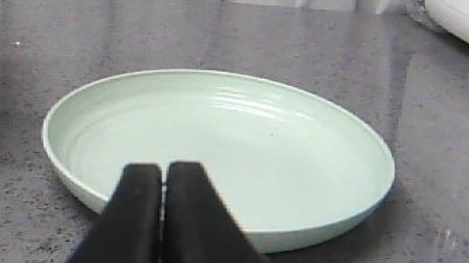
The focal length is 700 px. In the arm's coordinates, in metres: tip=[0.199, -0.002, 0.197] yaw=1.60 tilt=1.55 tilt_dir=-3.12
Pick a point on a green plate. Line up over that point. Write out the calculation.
Green plate: pixel (307, 161)
Spot straight below the gripper: below the image
Error right in the image ≈ 0.099 m
Error up in the image ≈ 0.266 m
Image right, in the arm's axes = (cos(yaw), sin(yaw)) = (cos(1.60), sin(1.60)) = (-0.029, 1.000)
Image up, in the arm's axes = (-sin(yaw), cos(yaw)) = (-1.000, -0.029)
Move = error right × image right + error up × image up = 0.099 × (-0.029, 1.000) + 0.266 × (-1.000, -0.029) = (-0.269, 0.091) m
Target = tip + move = (0.199, -0.002) + (-0.269, 0.091) = (-0.070, 0.089) m
Length of the move = √((-0.269)² + 0.091²) = 0.284 m
Already lined up (within 0.02 m)? 0.284 ≥ 0.02, so no
